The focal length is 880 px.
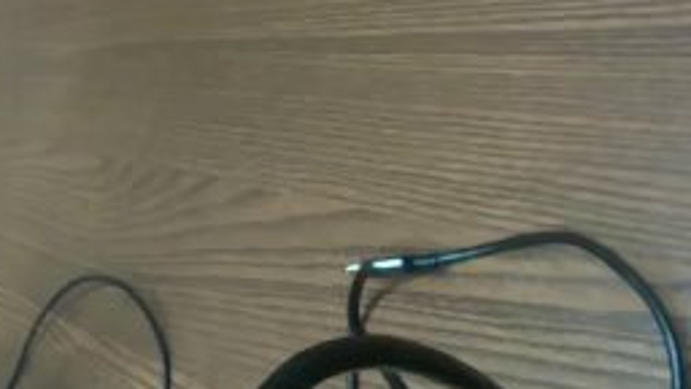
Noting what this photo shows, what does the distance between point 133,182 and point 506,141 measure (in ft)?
0.942

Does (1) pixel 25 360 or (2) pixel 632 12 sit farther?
(1) pixel 25 360

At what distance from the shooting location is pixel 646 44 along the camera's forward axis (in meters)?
0.383

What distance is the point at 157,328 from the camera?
21.07 inches

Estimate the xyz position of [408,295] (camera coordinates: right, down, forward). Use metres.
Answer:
(0.029, 0.048, 0.419)

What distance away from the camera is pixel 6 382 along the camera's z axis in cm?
64.3

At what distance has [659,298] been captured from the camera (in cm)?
34.6

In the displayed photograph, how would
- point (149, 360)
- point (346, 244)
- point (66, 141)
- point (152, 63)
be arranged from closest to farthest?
point (346, 244) < point (149, 360) < point (152, 63) < point (66, 141)

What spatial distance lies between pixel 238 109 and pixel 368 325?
18.2 centimetres

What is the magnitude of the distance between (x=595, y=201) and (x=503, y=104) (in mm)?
68

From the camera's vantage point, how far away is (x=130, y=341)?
551 mm

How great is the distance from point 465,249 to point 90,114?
1.214ft

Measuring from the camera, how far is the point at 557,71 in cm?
40.6

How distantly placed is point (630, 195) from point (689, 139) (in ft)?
0.095

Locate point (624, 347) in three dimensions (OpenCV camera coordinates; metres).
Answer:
(0.105, 0.059, 0.347)

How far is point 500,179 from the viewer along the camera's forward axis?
407mm

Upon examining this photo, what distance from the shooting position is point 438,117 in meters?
0.441

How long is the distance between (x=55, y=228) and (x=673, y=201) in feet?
1.503

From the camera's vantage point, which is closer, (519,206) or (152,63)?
(519,206)

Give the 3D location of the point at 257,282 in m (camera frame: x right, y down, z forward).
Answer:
(-0.050, 0.050, 0.490)

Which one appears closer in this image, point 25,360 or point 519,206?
point 519,206

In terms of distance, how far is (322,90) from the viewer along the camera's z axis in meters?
0.501

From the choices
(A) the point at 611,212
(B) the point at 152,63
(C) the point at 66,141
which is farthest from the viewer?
(C) the point at 66,141
